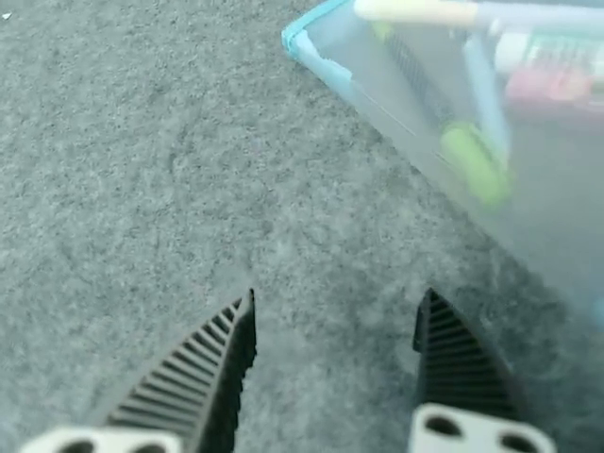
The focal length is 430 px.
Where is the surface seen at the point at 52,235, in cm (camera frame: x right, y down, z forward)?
(-13.4, 0.5, 23.1)

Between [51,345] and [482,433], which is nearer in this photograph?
[482,433]

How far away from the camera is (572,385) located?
145mm

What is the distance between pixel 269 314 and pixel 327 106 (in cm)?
10.9

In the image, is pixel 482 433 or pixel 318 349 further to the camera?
pixel 318 349

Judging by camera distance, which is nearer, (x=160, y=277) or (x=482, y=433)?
(x=482, y=433)

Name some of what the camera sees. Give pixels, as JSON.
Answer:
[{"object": "fat green marker", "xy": [478, 159]}]

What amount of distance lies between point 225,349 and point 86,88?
24.5cm

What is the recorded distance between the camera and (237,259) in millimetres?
197

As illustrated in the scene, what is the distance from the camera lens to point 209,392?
8.6cm

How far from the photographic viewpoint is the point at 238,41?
256 mm

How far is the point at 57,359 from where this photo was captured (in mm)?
200

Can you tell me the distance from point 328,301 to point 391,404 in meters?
0.045

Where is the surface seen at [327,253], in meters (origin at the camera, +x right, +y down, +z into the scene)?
(0.012, 0.012, 0.185)

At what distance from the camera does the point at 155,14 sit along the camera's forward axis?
288mm

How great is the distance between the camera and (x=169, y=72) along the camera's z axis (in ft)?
0.856

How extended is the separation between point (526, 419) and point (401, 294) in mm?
92

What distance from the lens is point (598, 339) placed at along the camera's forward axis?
0.483 feet
